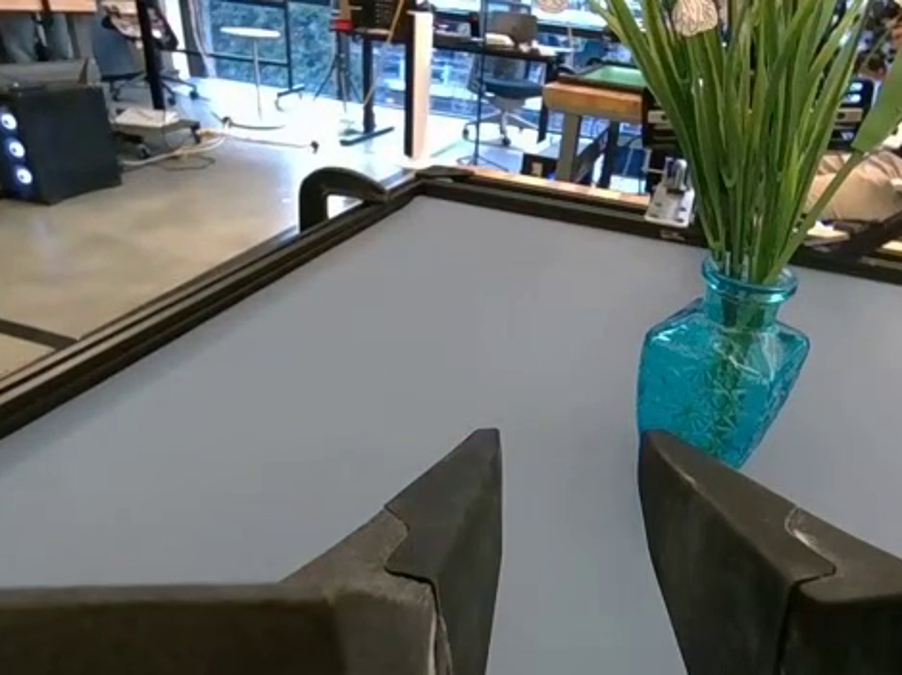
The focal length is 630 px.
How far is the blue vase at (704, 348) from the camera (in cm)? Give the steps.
Physical size ≈ 7.8 cm
Edge pixels: (650, 329), (795, 381)
Apparent size = √((795 - 650)² + (381 - 329)²) = 154 px
Depth = focal length · physical size / apparent size = 630 · 7.8 / 154 = 31.9 cm
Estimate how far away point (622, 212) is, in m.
0.760
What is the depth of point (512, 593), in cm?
28.4
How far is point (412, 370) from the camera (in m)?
0.438
